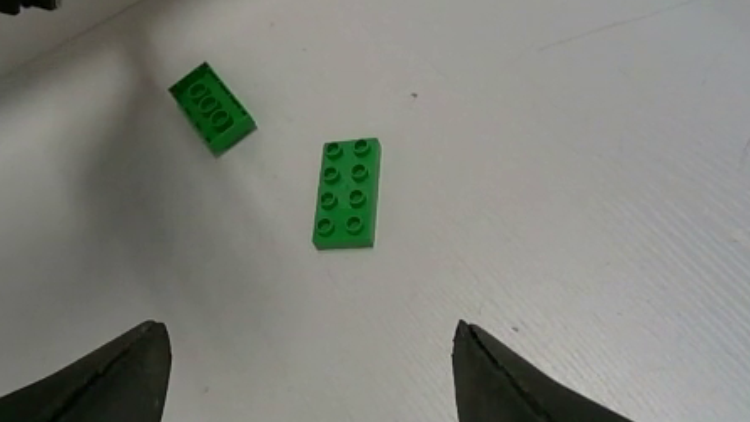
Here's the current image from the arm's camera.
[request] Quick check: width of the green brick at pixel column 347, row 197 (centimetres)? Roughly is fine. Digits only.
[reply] 3
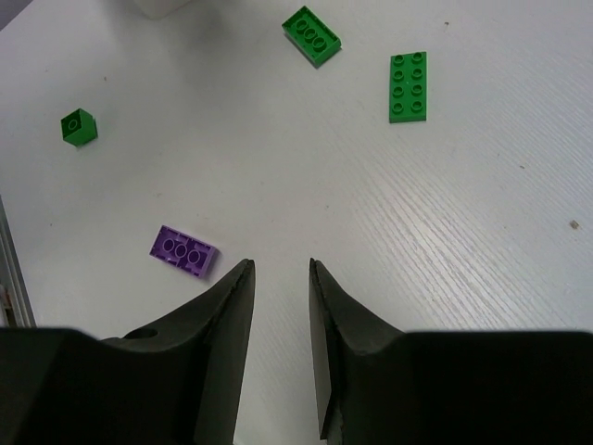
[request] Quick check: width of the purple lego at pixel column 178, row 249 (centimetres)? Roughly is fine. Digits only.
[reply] 3
